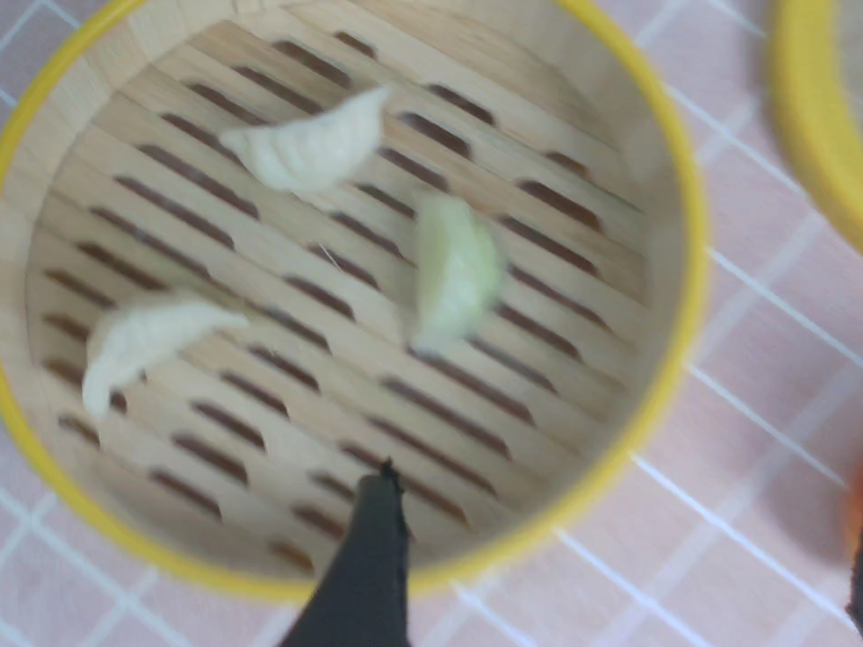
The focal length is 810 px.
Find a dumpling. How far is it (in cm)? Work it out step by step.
Location: (306, 154)
Edge pixels: (306, 119), (326, 188)
Size in pixels = sqrt((326 - 306)**2 + (188 - 119)**2) = 72 px
Real size ~ 2.3 cm
Depth = focal length * real size / size in pixels = 810 * 2.3 / 72 = 25.9 cm
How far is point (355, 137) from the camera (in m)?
0.261
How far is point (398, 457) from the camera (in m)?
0.267
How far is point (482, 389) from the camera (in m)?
0.267
